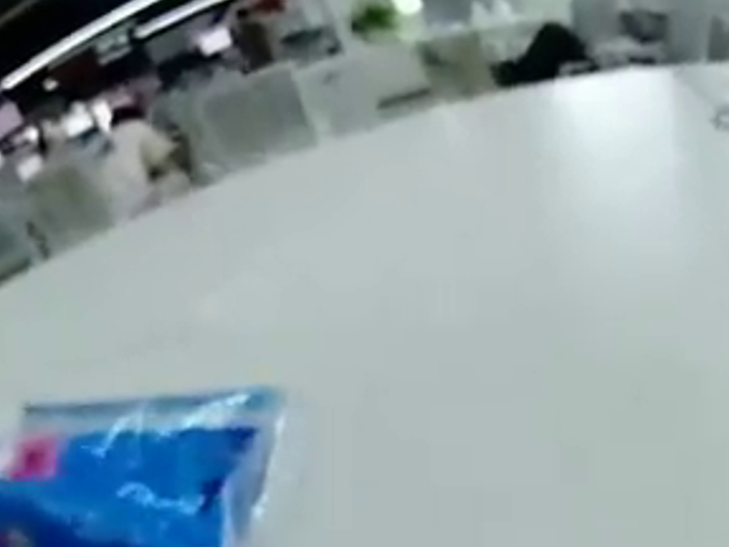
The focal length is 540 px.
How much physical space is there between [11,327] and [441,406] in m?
0.732

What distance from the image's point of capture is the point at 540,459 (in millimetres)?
236

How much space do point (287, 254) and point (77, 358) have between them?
249 millimetres

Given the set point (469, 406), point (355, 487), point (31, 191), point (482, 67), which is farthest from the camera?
point (482, 67)

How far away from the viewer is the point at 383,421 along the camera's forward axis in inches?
11.37

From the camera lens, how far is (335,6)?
5.124m

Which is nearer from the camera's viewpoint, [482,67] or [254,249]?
[254,249]

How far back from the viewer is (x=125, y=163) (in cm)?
254.6

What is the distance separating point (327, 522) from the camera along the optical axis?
0.234m

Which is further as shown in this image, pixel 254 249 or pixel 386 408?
pixel 254 249

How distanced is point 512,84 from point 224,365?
93.43 inches

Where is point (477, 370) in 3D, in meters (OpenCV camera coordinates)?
(0.067, 0.053, 0.306)

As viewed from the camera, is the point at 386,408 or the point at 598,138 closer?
the point at 386,408

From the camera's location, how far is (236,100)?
2.091 metres

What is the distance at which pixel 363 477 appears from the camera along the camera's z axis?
0.255 metres

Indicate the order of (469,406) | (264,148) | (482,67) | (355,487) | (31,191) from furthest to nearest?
(482,67) → (31,191) → (264,148) → (469,406) → (355,487)

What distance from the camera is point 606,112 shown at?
0.717 m

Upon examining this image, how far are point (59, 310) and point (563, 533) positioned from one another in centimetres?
71.3

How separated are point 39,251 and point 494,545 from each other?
10.359 feet

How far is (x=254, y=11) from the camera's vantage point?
5.178 meters

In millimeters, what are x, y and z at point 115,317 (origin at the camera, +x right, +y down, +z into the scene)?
(-281, 44, 564)

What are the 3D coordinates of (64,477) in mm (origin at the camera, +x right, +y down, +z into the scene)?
(-94, 62, 141)

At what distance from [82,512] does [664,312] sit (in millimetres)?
331
